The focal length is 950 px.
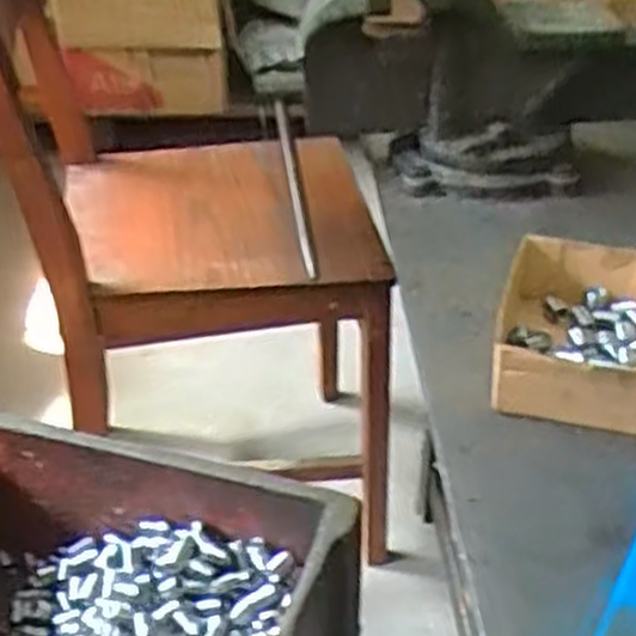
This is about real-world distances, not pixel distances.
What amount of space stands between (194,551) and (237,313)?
16.79 inches

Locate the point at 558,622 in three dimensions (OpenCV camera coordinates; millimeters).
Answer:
(129, 163, 494)

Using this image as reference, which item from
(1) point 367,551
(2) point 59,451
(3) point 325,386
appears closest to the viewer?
(2) point 59,451

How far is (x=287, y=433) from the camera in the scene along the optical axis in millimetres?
1637

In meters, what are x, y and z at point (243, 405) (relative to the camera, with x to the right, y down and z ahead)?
(-0.128, 0.152, 1.651)

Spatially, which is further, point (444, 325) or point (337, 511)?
point (444, 325)

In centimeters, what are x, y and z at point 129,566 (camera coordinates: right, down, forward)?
(-13.7, 18.0, 69.4)

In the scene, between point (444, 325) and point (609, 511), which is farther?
point (444, 325)

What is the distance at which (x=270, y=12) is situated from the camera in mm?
2409

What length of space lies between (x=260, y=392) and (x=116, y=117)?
3.153 ft

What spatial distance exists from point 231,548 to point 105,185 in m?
0.699

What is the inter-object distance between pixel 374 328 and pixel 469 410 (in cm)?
47.6

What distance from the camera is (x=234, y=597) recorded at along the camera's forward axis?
2.224 ft

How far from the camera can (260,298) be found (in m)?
1.047

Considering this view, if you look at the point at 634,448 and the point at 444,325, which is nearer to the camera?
the point at 634,448

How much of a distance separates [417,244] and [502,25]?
21.8 cm

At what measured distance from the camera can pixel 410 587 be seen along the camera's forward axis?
1259 mm

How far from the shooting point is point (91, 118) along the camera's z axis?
2.249 metres

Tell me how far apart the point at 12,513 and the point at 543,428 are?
41.7 centimetres

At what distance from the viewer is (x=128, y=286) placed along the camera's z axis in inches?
41.47

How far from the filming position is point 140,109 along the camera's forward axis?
7.558 ft

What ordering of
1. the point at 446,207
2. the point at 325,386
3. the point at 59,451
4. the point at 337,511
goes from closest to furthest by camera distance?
the point at 337,511, the point at 59,451, the point at 446,207, the point at 325,386

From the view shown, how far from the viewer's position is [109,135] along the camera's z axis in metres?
2.322
